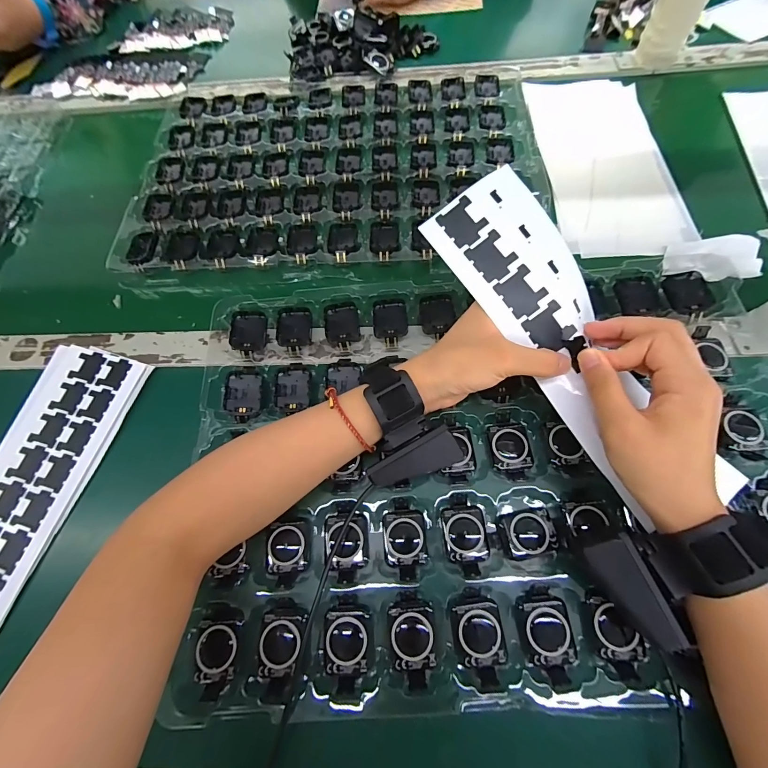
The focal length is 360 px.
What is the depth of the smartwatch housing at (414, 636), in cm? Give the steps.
Opposite edges: (408, 592), (416, 692)
Real size ≈ 6.9 cm
Apparent size = √((416 − 408)² + (692 − 592)²) = 100 px
Distance = focal length × real size / apparent size = 360 × 6.9 / 100 = 24.8 cm
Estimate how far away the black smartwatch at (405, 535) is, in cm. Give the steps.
Opposite edges: (403, 498), (407, 582)
Real size ≈ 6.5 cm
Apparent size = √((407 − 403)² + (582 − 498)²) = 84 px
Distance = focal length × real size / apparent size = 360 × 6.5 / 84 = 27.9 cm
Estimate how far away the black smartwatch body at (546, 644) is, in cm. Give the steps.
Opposite edges: (534, 586), (560, 690)
Real size ≈ 7.4 cm
Apparent size = √((560 − 534)² + (690 − 586)²) = 107 px
Distance = focal length × real size / apparent size = 360 × 7.4 / 107 = 24.9 cm
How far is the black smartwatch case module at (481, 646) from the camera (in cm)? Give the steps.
Opposite edges: (471, 589), (487, 692)
Real size ≈ 7.2 cm
Apparent size = √((487 − 471)² + (692 − 589)²) = 104 px
Distance = focal length × real size / apparent size = 360 × 7.2 / 104 = 24.9 cm
